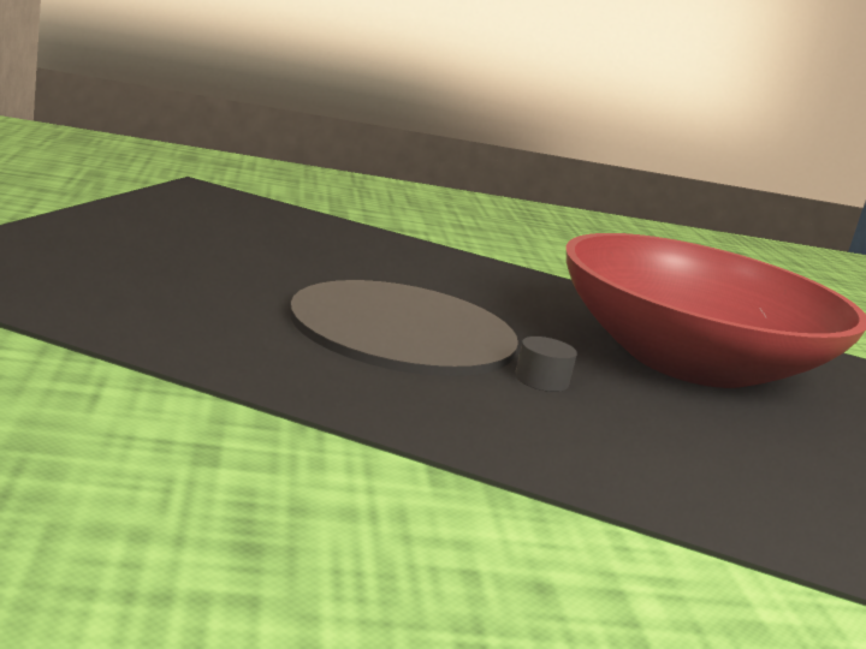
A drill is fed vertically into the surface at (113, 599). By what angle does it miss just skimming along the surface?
roughly 90 deg
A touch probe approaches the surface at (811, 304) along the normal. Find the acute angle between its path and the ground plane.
roughly 29 deg
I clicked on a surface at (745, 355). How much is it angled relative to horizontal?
roughly 54 deg
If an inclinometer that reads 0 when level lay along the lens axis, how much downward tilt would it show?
roughly 19 deg
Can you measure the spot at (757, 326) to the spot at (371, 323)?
roughly 0.187 metres
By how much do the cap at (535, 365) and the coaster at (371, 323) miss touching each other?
roughly 0.006 metres
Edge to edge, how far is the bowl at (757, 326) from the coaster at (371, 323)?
roughly 0.032 metres
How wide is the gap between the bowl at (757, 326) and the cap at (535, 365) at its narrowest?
roughly 0.024 metres
